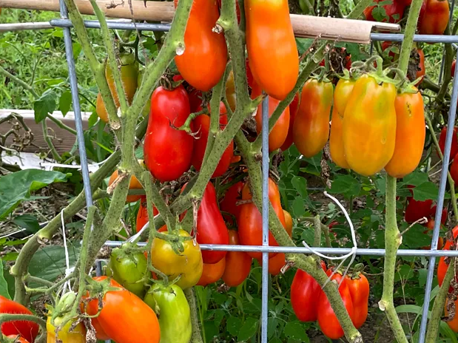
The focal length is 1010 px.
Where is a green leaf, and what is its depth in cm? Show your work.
Pixel: (52, 261)
Endpoints: (29, 272), (78, 250)
Size in pixels = sqrt((78 - 29)^2 + (272 - 250)^2) = 54 px
Real size ≈ 5.9 cm
Depth = focal length * real size / size in pixels = 1010 * 5.9 / 54 = 110.4 cm
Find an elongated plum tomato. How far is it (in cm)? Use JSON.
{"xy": [203, 34], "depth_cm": 81.7}
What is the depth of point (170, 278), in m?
0.885
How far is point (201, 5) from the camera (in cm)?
81.5
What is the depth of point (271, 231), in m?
0.951
